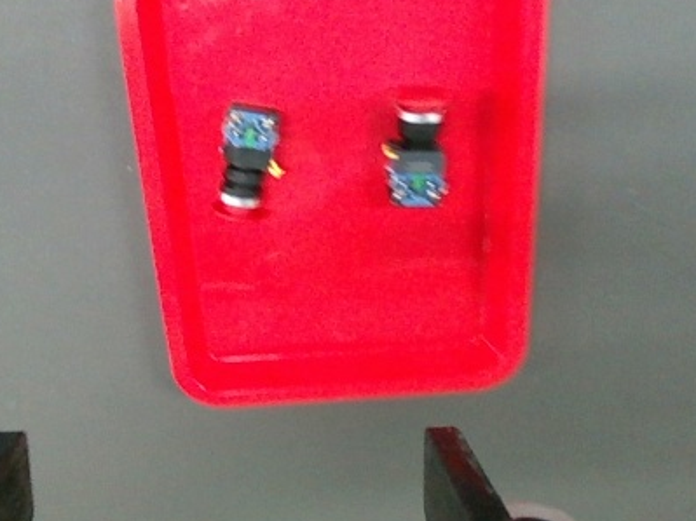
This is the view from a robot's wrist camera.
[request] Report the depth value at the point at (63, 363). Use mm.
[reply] 520 mm.
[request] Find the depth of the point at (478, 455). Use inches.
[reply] 23.4 in.
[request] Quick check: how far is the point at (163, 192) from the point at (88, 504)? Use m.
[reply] 0.307 m.
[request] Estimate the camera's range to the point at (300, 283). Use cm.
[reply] 51.0 cm.
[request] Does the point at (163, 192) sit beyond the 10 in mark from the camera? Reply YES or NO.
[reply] YES.
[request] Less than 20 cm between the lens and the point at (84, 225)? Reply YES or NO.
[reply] NO.
